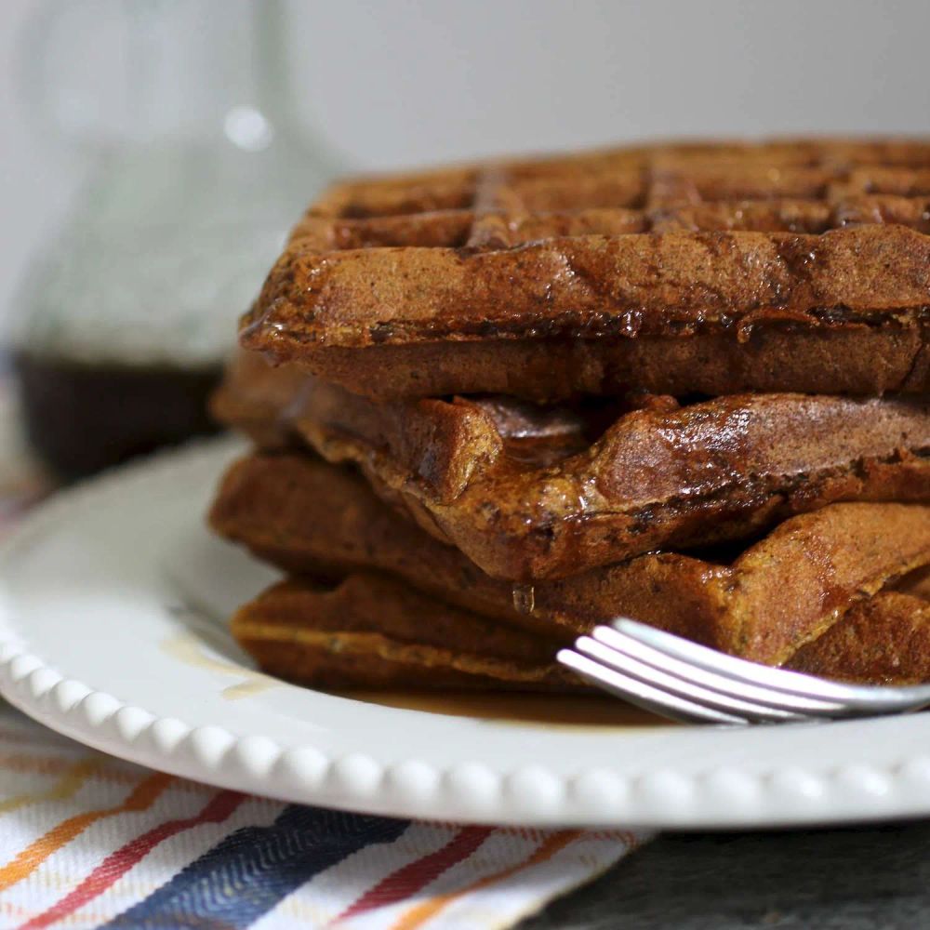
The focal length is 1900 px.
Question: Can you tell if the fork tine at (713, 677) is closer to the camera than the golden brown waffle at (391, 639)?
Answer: yep

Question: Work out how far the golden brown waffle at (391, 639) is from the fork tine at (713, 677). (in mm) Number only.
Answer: 63

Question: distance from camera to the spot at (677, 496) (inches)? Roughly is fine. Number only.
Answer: 11

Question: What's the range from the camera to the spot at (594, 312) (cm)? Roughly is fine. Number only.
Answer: 29

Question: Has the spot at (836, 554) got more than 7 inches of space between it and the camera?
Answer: yep

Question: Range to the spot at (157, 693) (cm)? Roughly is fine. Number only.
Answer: 29

